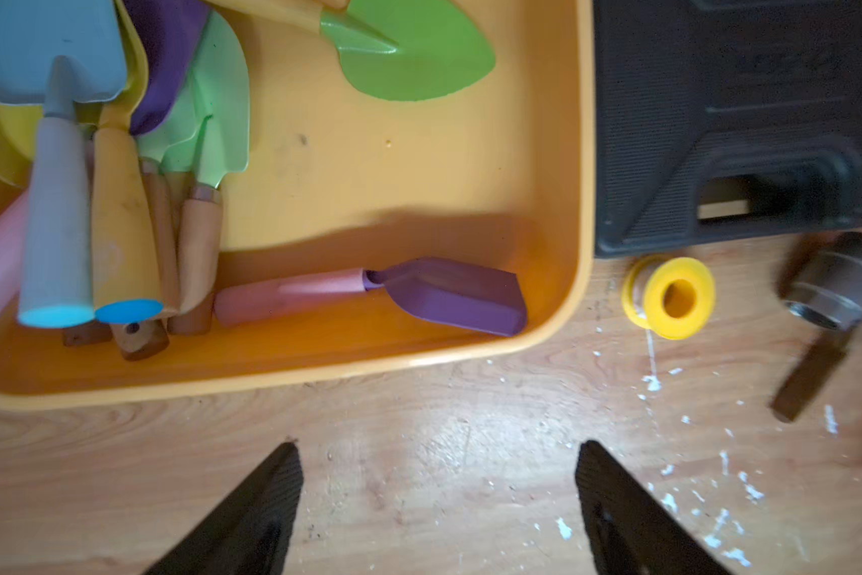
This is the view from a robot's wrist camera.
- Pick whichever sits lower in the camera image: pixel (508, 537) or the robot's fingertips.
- pixel (508, 537)
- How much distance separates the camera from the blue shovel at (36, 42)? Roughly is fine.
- 177mm
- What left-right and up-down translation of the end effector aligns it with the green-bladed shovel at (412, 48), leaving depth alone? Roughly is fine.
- left 15mm and up 107mm
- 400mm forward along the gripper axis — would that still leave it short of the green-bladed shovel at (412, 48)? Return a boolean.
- false
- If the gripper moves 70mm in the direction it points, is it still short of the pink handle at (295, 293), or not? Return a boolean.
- true
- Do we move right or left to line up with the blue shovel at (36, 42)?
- left
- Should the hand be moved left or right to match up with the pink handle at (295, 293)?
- left
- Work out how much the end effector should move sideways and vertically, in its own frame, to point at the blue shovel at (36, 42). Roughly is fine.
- left 210mm and up 106mm
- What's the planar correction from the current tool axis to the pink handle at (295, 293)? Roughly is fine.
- left 89mm and down 22mm
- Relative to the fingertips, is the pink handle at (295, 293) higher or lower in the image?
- higher
